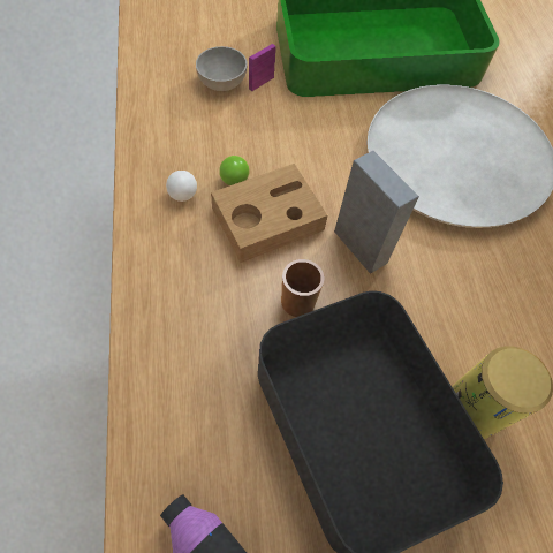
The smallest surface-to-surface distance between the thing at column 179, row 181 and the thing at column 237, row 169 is 1.4 inches.
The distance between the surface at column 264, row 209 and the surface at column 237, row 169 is 2.9 inches.
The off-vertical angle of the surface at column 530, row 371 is 90 degrees.
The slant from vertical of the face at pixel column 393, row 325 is 0 degrees.
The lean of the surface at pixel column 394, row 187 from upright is 90 degrees.
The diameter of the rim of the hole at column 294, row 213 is 0.9 inches.
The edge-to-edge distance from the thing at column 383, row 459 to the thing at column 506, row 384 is 0.3 inches.
